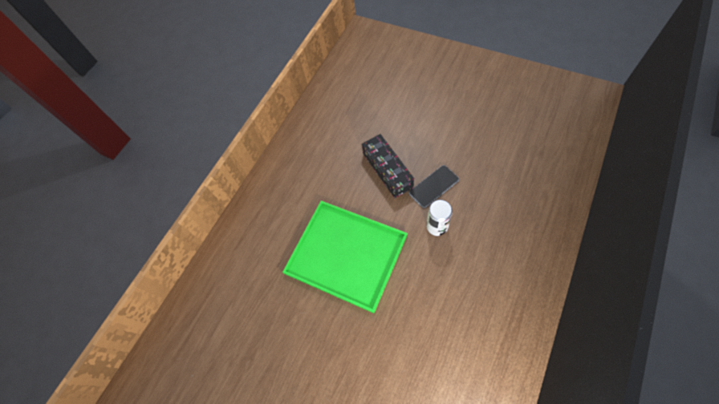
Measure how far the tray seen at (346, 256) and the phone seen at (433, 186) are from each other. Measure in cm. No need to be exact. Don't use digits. Thirty-six centimetres.
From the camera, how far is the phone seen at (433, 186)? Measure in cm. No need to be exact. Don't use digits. One hundred thirty-two centimetres.
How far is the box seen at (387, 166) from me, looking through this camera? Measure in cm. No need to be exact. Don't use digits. One hundred thirty centimetres.
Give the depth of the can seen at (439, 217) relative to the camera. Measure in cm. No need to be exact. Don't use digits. One hundred fifteen centimetres.
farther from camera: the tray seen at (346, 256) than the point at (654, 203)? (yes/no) Yes.
